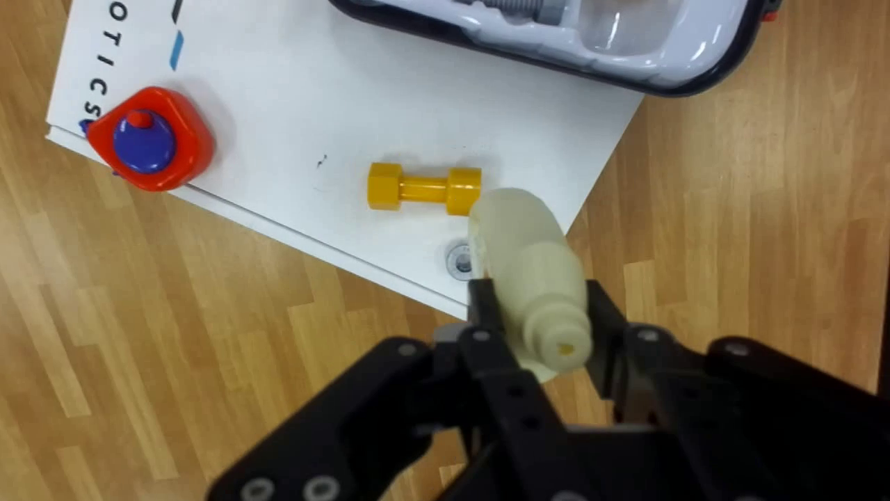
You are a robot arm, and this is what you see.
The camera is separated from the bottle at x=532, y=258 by 15.1 centimeters.
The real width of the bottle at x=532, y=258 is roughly 2.8 centimeters.
